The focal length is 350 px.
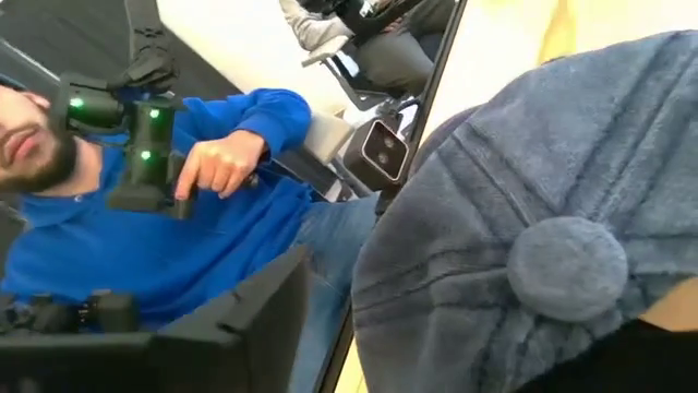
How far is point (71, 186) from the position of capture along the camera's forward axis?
2.138 ft

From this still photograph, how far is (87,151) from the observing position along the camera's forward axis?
67.2 cm

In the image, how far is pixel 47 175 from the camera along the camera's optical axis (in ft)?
1.966

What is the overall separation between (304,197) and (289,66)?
1.477 meters

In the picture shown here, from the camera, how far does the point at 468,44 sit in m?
0.386

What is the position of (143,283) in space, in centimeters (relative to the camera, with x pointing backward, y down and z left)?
(-61.7, 15.2, 36.8)

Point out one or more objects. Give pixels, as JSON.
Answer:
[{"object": "blue sleeve", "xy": [281, 117]}]

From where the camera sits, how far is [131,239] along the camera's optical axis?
62.1 centimetres

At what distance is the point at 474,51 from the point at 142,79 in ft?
1.257

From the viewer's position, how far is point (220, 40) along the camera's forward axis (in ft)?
6.468

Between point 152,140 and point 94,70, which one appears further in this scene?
point 94,70

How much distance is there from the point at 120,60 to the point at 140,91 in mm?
1761

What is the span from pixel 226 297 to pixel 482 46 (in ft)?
1.225

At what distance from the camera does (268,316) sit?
69 mm

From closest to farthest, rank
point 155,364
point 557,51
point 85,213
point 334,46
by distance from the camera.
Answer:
point 155,364
point 557,51
point 85,213
point 334,46

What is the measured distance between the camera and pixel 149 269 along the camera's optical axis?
24.58 inches

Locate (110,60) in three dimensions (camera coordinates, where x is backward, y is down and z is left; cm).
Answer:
(-178.6, -69.7, 123.7)

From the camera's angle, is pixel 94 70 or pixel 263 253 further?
pixel 94 70
